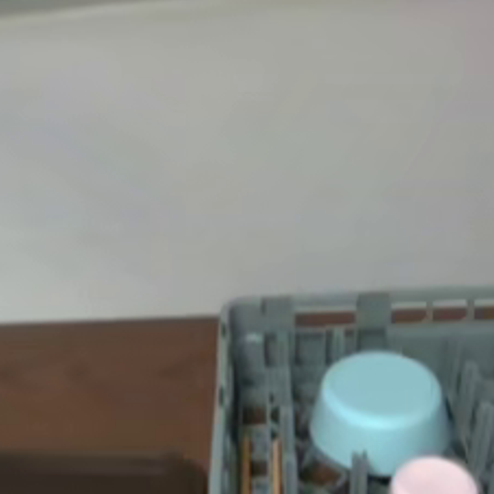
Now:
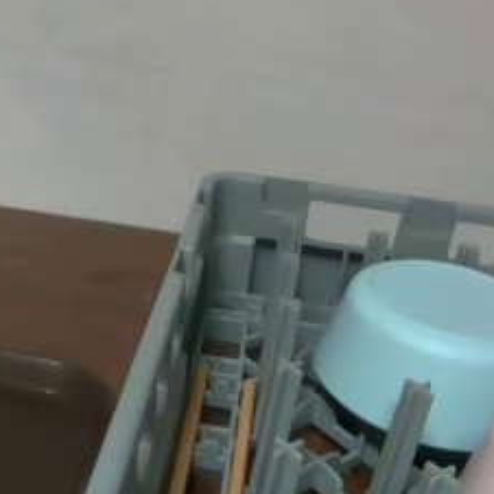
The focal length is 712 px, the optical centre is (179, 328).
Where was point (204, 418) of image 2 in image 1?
[252, 473]
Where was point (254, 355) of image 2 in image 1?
[275, 417]
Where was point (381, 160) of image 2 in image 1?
[341, 246]
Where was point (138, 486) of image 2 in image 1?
out of view
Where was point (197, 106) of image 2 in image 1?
[205, 234]
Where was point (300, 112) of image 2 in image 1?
[277, 226]
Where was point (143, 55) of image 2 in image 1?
[161, 210]
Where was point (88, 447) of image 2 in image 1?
out of view
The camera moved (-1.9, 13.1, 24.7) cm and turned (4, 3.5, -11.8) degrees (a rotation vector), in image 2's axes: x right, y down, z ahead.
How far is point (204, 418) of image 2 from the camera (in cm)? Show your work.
Same point in image 1: (252, 473)
Lens distortion: small
Corrected for the turn = (252, 473) rotated by (-4, -3.5, 11.8) degrees = (173, 532)
Parallax in y = 532 - 418 = 114 px
Pixels from centre = 532 - 328 = 204 px
Depth = (focal length * move down - pixels from centre * move ahead) / parallax = (712 * 13.1 - 204 * 24.7) / 114 = (9327.2 - 5038.8) / 114 = 4288.4 / 114 = 37.6 cm
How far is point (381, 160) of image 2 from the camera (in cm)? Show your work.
Same point in image 1: (341, 246)
Lens distortion: small
Corrected for the turn = (341, 246) rotated by (-4, -3.5, 11.8) degrees = (304, 326)
Parallax in y = 326 - 160 = 166 px
Pixels from centre = 326 - 328 = -2 px
Depth = (focal length * move down - pixels from centre * move ahead) / parallax = (712 * 13.1 - (-2) * 24.7) / 166 = (9327.2 - (-49.4)) / 166 = 9376.6 / 166 = 56.5 cm
